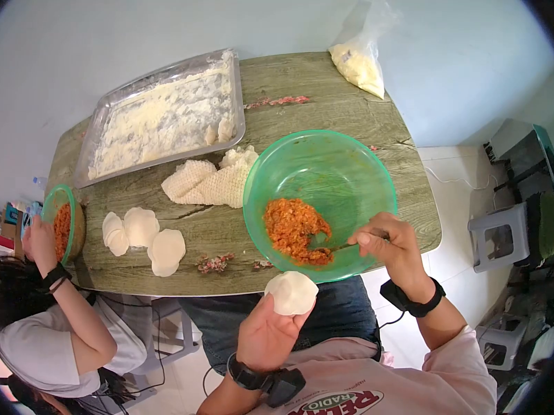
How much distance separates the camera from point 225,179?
347 millimetres

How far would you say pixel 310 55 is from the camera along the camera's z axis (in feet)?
1.618

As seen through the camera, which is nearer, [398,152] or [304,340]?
[304,340]

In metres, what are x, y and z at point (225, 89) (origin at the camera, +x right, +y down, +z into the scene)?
(-0.125, -0.294, 0.460)

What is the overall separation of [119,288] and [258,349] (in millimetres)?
331

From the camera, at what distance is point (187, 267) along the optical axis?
0.357 meters

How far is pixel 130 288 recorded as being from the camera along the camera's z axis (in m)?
0.339

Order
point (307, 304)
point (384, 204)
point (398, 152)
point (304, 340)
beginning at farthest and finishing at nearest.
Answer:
point (398, 152), point (304, 340), point (384, 204), point (307, 304)

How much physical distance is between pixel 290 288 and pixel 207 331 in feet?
1.073

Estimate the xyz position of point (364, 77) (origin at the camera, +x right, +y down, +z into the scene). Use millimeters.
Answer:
(224, -321, 428)

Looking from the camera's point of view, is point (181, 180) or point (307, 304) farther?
point (181, 180)

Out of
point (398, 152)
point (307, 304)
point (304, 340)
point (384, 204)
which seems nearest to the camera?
point (307, 304)

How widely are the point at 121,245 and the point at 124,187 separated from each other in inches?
5.43

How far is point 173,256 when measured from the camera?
354 millimetres

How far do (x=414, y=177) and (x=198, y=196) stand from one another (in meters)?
0.446

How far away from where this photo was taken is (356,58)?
0.408m

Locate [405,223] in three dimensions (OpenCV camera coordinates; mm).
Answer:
(155, 21, 222)

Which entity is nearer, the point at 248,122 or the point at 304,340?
the point at 304,340

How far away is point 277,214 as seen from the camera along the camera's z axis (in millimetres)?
344

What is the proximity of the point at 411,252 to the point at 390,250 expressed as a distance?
27mm

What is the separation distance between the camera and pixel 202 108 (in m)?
0.449

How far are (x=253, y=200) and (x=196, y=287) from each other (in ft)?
0.632

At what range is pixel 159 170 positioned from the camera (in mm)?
414
